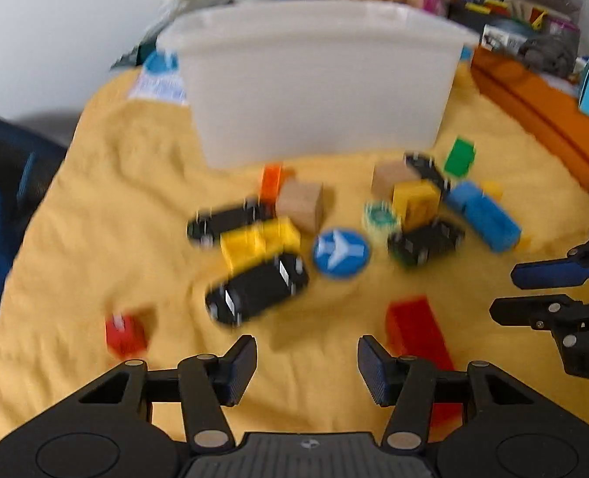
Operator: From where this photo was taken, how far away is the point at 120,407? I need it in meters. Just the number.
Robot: 0.063
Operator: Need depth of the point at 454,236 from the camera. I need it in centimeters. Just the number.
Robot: 22.2
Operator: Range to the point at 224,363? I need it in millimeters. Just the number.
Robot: 100
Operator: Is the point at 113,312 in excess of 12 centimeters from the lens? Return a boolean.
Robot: true
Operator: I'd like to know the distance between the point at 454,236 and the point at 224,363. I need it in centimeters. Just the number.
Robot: 19.2
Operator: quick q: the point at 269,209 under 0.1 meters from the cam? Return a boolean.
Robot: false
